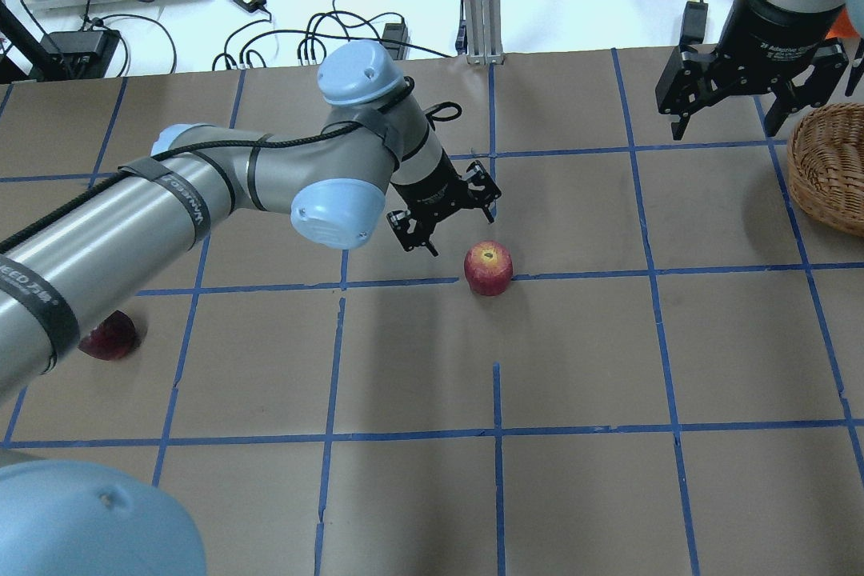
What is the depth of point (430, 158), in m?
0.62
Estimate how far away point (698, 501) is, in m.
0.74
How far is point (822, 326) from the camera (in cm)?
82.8
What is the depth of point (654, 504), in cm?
74.0
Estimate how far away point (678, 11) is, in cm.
120.4
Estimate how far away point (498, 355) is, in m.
0.83
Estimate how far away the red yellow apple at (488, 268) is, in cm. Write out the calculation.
Actual size ≈ 7.3 cm
Endpoints: (464, 268), (513, 268)
Size in pixels = 513 - 464 = 49 px
Focal length ≈ 560 px
Distance from the camera = focal length * actual size / size in pixels = 560 * 7.3 / 49 = 83.4 cm
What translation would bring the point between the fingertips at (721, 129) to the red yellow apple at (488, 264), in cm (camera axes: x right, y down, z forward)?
-23.3, 12.6, 26.4
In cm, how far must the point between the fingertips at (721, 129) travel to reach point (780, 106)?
5.5
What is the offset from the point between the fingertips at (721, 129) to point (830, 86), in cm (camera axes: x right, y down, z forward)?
6.4, -1.6, -7.5
